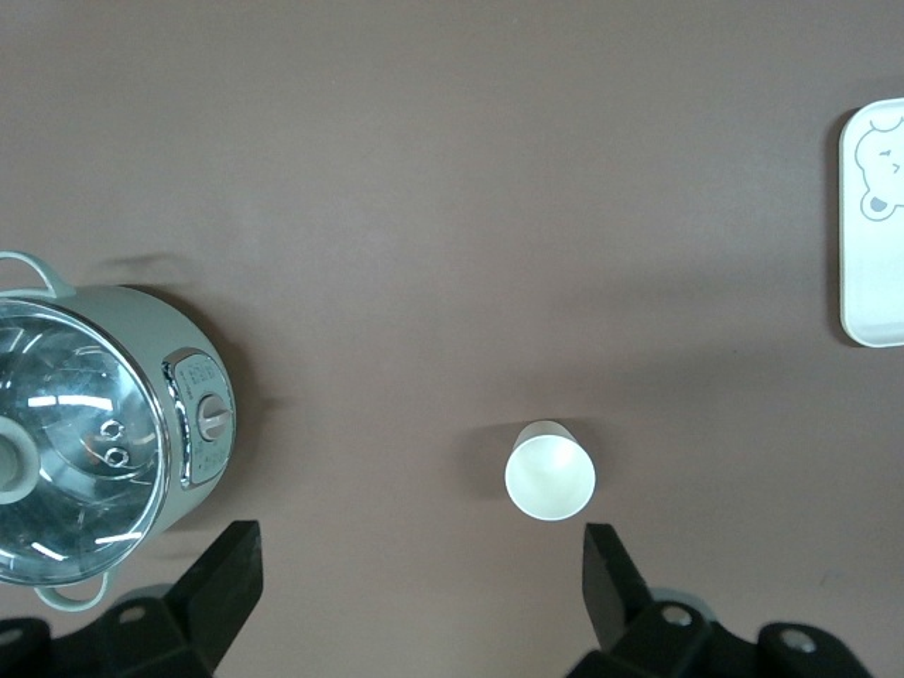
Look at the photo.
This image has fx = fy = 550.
is the cup more right than the gripper fingers
(a) Yes
(b) No
Answer: a
The cup: how far in front of the fingers, along the direction the hand points?
(a) 105.7 cm
(b) 55.6 cm
(c) 29.2 cm
(d) 201.2 cm
Answer: c
